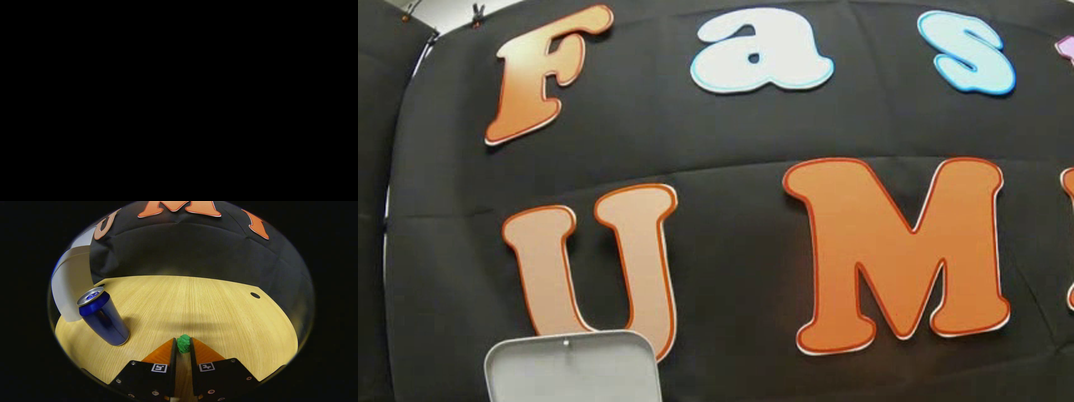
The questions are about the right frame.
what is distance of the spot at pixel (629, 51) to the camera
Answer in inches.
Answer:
30.0 in.
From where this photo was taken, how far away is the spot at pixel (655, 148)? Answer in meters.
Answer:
0.673 m.
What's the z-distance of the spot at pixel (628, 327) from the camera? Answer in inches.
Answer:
23.5 in.
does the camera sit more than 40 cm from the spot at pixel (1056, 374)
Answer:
Yes.
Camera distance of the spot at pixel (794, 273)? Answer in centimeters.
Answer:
58.3 cm.
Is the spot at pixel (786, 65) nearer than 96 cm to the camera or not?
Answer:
Yes.
